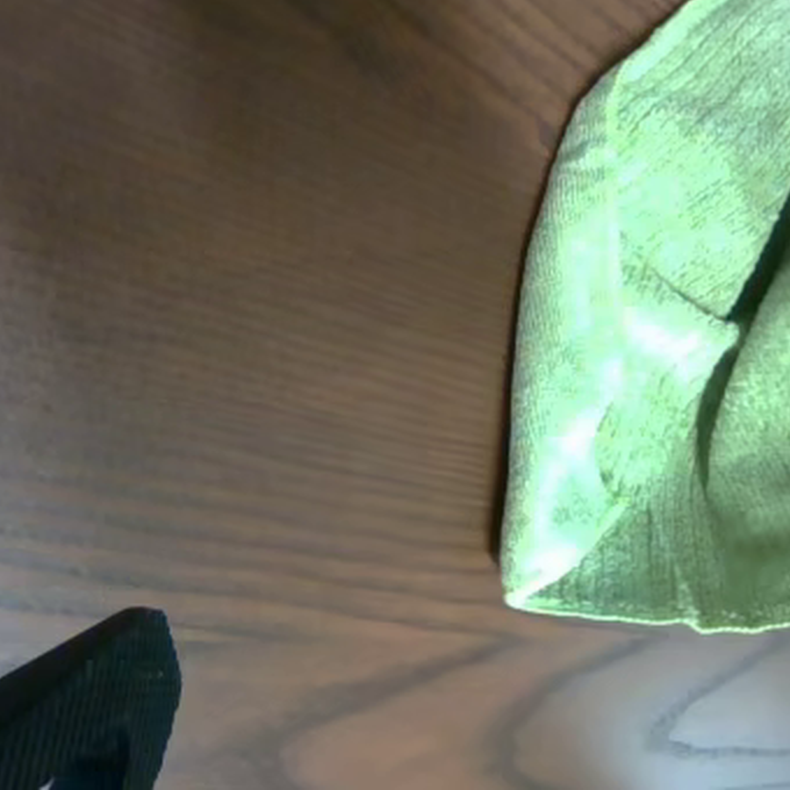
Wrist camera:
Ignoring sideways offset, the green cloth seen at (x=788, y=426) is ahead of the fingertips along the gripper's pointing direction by 20 cm.
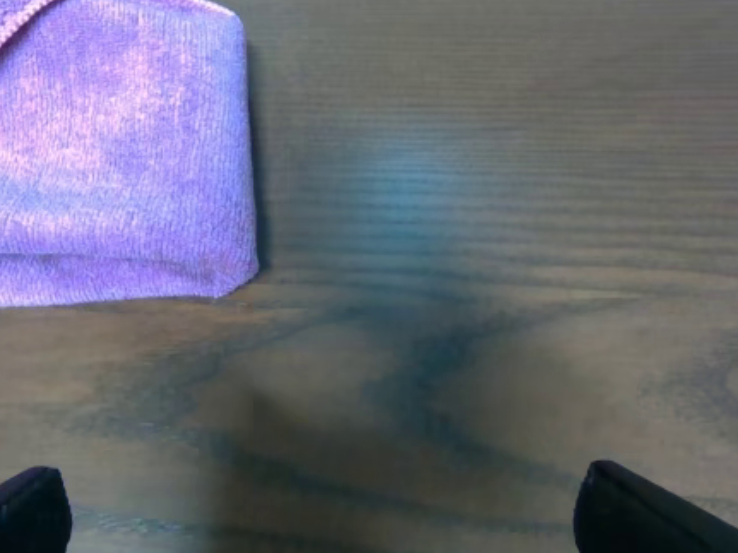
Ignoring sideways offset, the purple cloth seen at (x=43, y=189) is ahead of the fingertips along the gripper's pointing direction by 12 cm.
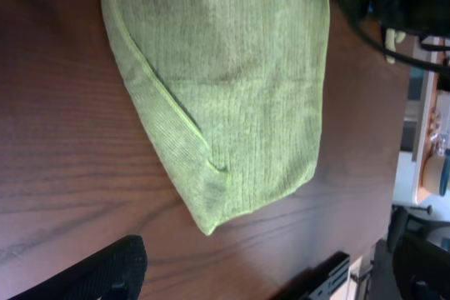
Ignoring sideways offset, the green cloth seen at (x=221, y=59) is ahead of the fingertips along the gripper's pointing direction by 21 cm.
